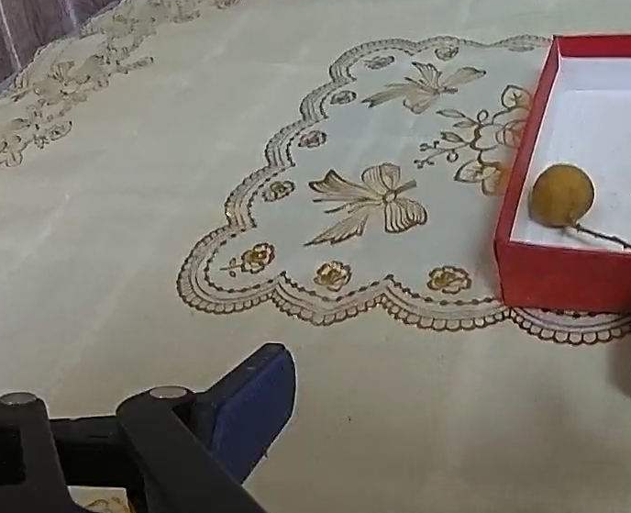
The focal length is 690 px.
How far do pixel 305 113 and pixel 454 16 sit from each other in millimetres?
164

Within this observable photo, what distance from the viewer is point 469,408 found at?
0.759 feet

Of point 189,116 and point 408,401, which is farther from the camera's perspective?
point 189,116

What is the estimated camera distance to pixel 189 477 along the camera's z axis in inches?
3.19

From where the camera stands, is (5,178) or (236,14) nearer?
(5,178)

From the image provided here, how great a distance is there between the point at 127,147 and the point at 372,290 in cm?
24.9

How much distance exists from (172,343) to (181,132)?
0.201 m

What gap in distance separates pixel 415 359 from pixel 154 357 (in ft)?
0.376

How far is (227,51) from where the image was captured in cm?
56.1

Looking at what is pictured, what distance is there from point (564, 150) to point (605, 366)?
141 mm

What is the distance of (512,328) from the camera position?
0.832 feet

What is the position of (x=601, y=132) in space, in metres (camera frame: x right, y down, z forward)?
(0.148, -0.064, 0.332)

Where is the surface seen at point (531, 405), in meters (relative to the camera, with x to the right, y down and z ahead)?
(0.072, 0.052, 0.225)

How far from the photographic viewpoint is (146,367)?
0.953 feet

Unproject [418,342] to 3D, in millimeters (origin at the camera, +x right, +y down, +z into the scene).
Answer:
(39, 33, 262)

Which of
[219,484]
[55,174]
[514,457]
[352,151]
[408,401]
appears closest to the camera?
[219,484]

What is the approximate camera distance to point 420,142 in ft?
1.227

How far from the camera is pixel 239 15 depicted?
623 millimetres

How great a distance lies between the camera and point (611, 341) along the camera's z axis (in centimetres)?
23.5

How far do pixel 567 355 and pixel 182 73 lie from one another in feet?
1.349

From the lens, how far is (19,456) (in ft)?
0.299

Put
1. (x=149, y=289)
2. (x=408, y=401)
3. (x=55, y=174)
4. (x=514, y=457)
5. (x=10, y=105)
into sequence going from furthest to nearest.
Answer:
(x=10, y=105) → (x=55, y=174) → (x=149, y=289) → (x=408, y=401) → (x=514, y=457)

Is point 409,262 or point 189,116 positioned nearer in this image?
point 409,262
